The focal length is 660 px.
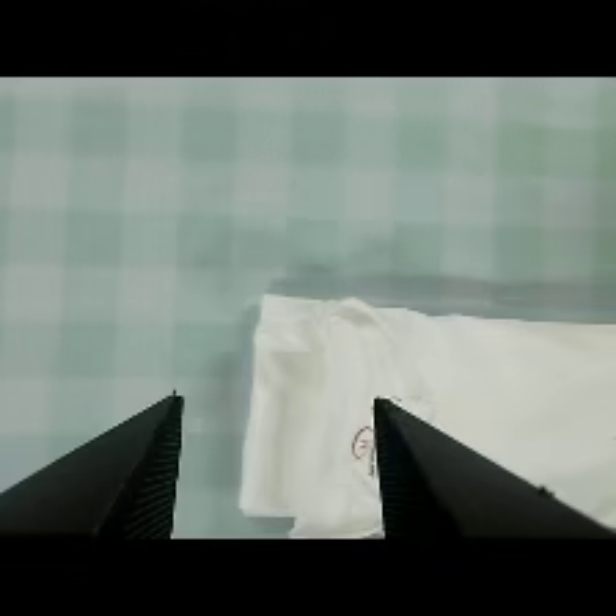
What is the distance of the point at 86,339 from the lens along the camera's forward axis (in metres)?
0.464

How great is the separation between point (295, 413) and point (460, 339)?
5.14 inches

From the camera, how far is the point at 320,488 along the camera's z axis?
461 millimetres

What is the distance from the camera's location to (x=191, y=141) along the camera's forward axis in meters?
0.477

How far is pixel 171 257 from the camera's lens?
1.552 ft

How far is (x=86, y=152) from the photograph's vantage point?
471 millimetres

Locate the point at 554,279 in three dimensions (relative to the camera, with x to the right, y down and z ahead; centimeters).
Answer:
(20.2, -3.0, 49.9)

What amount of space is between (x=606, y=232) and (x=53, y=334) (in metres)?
0.416

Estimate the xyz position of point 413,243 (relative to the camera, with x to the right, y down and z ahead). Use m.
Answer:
(0.094, -0.056, 0.490)

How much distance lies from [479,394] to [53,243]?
1.055ft

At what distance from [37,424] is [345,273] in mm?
242

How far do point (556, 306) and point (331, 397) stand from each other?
18.7 cm

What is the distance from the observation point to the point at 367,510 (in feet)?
1.481

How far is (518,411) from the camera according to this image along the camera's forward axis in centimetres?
47.7

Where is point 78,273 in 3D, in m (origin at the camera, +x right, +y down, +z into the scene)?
(-0.147, -0.032, 0.466)

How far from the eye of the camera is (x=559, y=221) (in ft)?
1.642

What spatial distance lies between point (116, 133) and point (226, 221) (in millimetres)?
100

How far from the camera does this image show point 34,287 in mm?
462
